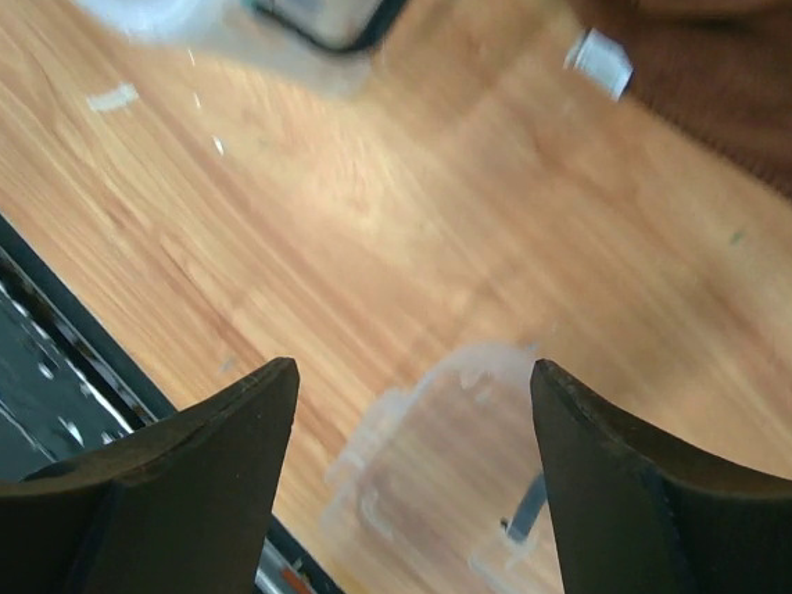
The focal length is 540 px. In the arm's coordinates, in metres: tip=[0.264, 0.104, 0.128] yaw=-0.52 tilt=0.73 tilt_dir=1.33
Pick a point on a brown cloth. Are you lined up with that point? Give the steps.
Brown cloth: at (762, 63)
Where the gripper would land if it went straight down: (479, 302)
Offset right in the image ≈ 0.110 m
Offset up in the image ≈ 0.101 m
Image right, in the arm's axes = (cos(yaw), sin(yaw)) = (cos(-0.52), sin(-0.52)) = (0.868, -0.497)
Image up, in the arm's axes = (-sin(yaw), cos(yaw)) = (0.497, 0.868)
Move = offset right × image right + offset up × image up = 0.110 × (0.868, -0.497) + 0.101 × (0.497, 0.868) = (0.146, 0.033) m
Goal = tip + move = (0.264, 0.104) + (0.146, 0.033) = (0.410, 0.137) m
Distance to move = √(0.146² + 0.033²) = 0.150 m
Lined up (within 0.02 m)? 0.150 ≥ 0.02, so no
